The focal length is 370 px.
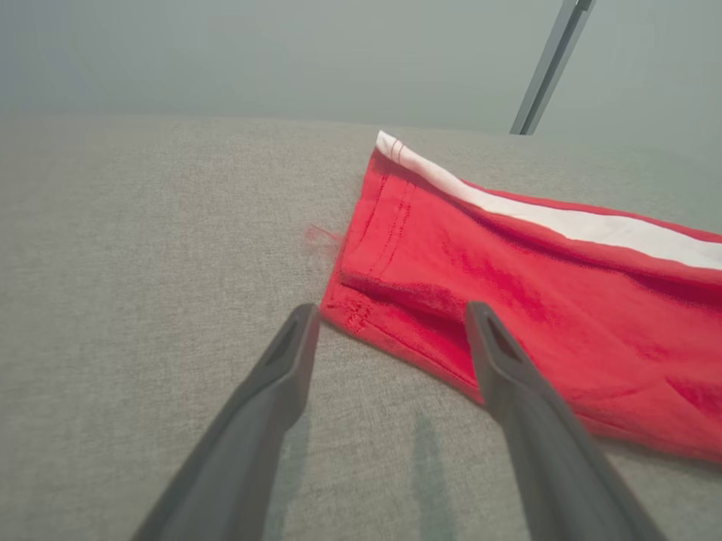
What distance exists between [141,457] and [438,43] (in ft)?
2.078

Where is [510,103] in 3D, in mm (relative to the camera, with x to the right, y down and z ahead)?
(280, -315, 667)

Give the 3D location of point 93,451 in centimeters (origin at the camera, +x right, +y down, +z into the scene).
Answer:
(-8.5, 5.8, 12.5)

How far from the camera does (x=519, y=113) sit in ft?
2.246

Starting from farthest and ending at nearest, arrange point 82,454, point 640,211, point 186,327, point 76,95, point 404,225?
point 76,95 → point 640,211 → point 404,225 → point 186,327 → point 82,454

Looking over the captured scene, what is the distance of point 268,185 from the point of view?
0.236 metres

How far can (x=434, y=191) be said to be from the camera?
224mm

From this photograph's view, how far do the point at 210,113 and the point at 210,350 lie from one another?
1.705 ft

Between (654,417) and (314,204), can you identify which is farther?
(314,204)

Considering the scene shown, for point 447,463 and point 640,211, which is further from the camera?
point 640,211

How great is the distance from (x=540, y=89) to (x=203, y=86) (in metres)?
0.581

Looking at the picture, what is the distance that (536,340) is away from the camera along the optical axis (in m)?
0.152

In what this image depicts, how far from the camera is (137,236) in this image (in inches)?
7.50

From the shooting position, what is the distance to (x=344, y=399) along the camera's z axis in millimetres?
147

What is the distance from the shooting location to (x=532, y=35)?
58.5cm

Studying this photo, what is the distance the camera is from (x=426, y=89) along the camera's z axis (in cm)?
61.3

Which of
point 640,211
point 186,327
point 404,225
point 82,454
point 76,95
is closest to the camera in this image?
point 82,454

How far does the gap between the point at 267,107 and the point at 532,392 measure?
1.984 ft

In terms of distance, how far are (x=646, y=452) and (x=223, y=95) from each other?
621 millimetres

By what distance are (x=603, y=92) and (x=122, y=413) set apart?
0.885 m

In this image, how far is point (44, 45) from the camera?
46.6cm

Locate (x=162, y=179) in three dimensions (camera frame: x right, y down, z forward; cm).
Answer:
(-11.7, -5.3, 22.8)

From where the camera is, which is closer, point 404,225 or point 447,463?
point 447,463
